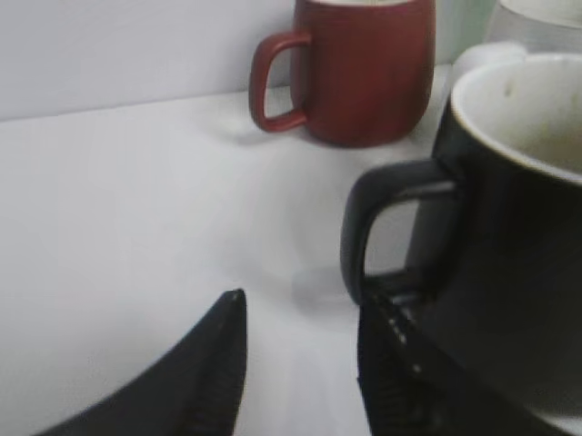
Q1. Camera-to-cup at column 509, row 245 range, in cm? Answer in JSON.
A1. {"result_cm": 11.8}

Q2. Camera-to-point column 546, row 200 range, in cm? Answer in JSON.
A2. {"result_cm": 10.7}

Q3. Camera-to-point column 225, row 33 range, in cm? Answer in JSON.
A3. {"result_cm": 32.5}

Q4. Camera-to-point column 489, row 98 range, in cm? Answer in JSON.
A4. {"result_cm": 15.4}

